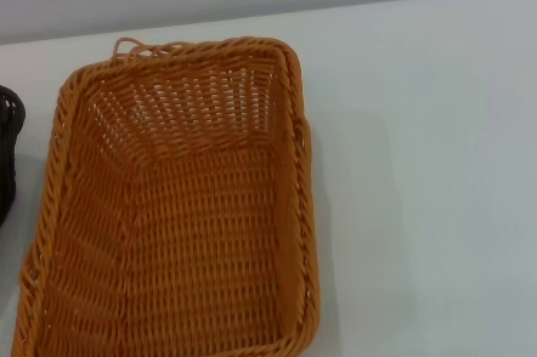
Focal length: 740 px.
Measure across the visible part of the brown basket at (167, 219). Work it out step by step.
Real size ≈ 18.6 cm
Opposite edges: (38, 217), (314, 217)
Apparent size = 314 − 38 = 276 px
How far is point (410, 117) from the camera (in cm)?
61.5
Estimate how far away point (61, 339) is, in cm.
47.9
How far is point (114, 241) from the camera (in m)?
0.563
